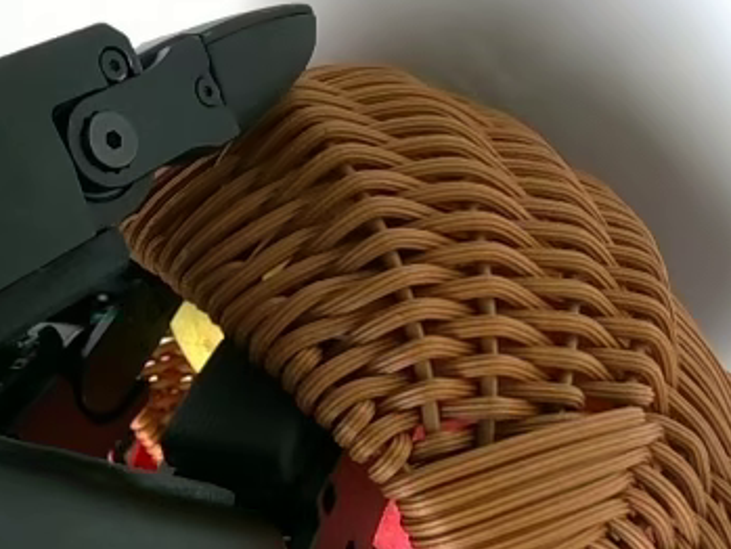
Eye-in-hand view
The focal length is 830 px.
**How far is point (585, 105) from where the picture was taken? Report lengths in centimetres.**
20

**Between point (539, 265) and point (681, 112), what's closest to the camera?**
point (539, 265)

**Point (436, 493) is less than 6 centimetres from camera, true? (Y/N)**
N.

